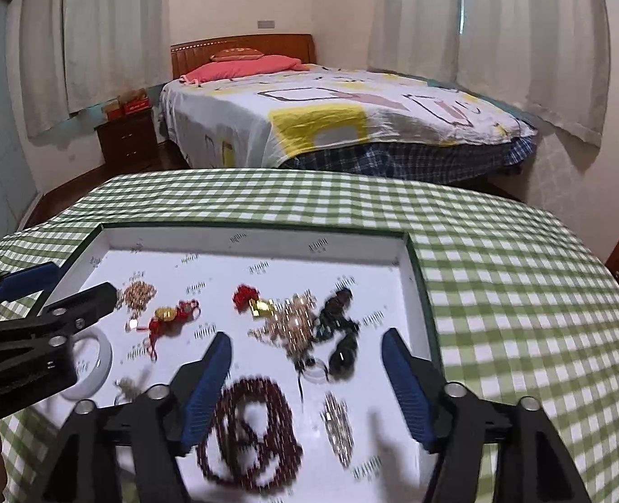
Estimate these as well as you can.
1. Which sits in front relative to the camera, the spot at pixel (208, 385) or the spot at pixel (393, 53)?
The spot at pixel (208, 385).
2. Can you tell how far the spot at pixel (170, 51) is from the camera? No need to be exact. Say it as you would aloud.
One thousand six hundred thirty-nine millimetres.
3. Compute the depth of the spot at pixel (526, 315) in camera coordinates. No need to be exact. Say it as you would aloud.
One hundred ninety-four millimetres.
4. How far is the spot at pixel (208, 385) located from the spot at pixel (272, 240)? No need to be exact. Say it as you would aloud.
One hundred seventy-one millimetres.
